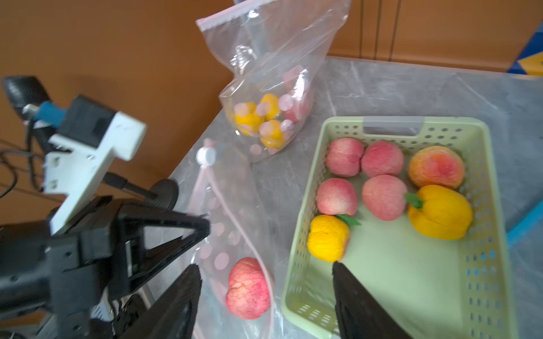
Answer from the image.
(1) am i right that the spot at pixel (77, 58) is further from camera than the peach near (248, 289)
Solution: Yep
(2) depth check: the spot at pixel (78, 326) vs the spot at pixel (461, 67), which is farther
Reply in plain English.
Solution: Of the spot at pixel (78, 326) and the spot at pixel (461, 67), the one farther from the camera is the spot at pixel (461, 67).
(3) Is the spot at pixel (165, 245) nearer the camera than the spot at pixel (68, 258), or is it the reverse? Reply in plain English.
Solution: Between the spot at pixel (165, 245) and the spot at pixel (68, 258), the one closer to the camera is the spot at pixel (68, 258).
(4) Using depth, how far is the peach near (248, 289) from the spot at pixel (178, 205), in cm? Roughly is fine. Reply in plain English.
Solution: Going straight from the peach near (248, 289) to the spot at pixel (178, 205) covers 36 cm.
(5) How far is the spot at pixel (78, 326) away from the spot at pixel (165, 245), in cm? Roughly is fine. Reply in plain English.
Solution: Measured in 3D, the distance from the spot at pixel (78, 326) to the spot at pixel (165, 245) is 8 cm.
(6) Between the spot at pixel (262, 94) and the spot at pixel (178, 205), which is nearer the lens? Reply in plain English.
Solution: In this photo, of the spot at pixel (178, 205) and the spot at pixel (262, 94), the one closer to the camera is the spot at pixel (262, 94).
